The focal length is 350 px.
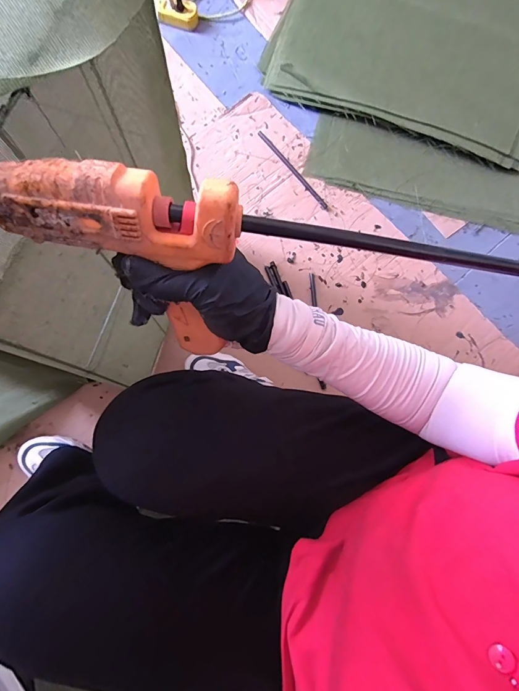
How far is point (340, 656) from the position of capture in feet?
0.776

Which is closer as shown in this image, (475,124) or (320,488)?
(320,488)

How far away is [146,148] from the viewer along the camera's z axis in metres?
0.585

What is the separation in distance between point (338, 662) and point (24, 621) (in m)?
0.247

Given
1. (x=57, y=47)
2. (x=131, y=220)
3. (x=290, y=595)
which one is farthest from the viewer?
(x=290, y=595)

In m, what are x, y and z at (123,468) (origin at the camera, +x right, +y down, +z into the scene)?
(-0.127, 0.115, 0.327)

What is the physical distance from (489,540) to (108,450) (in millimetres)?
310

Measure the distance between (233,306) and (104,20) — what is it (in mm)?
248

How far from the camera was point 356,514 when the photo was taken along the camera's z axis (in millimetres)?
349

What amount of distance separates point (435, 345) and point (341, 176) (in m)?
0.483

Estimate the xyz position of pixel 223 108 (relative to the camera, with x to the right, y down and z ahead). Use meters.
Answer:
(-0.094, -0.626, 0.925)

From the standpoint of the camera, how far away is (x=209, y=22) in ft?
3.237

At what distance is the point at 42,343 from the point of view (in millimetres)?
796

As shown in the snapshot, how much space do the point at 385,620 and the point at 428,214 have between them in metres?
0.909

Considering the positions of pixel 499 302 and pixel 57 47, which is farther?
pixel 499 302

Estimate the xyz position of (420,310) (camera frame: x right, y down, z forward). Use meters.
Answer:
(0.384, -0.085, 0.835)

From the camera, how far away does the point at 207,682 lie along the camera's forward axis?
343 mm

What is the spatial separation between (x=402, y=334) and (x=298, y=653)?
2.192ft

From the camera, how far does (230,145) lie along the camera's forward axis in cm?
90.1

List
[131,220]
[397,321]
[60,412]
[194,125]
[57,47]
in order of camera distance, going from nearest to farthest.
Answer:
[131,220] < [57,47] < [60,412] < [397,321] < [194,125]

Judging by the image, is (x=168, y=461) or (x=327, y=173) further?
(x=327, y=173)

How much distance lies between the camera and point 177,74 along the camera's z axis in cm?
94.0

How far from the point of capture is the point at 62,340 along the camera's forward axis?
0.827m
